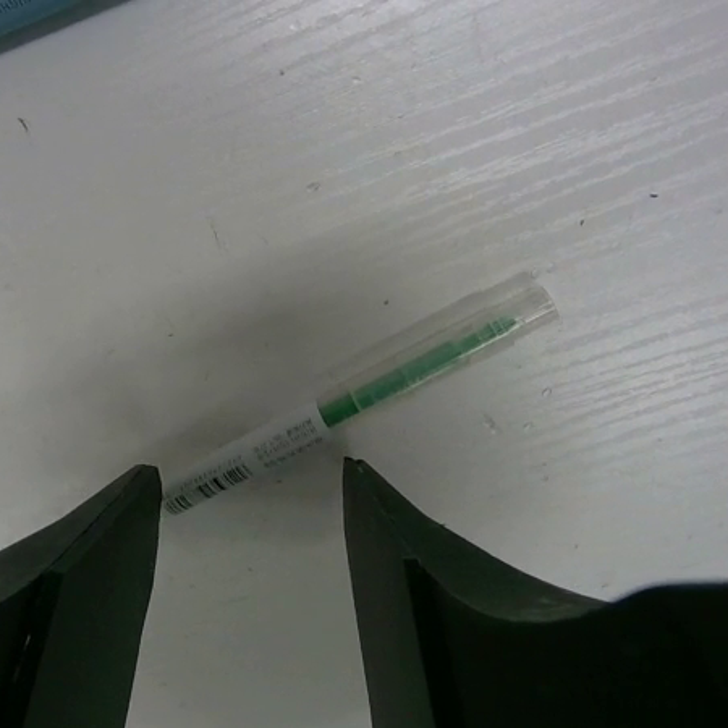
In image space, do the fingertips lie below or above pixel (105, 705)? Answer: The fingertips appear above pixel (105, 705) in the camera image.
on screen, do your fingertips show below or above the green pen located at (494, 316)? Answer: In the image, the fingertips are below the green pen located at (494, 316).
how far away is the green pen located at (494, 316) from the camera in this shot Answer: The green pen located at (494, 316) has a depth from the camera of 0.137 metres.
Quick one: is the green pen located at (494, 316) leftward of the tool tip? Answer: no
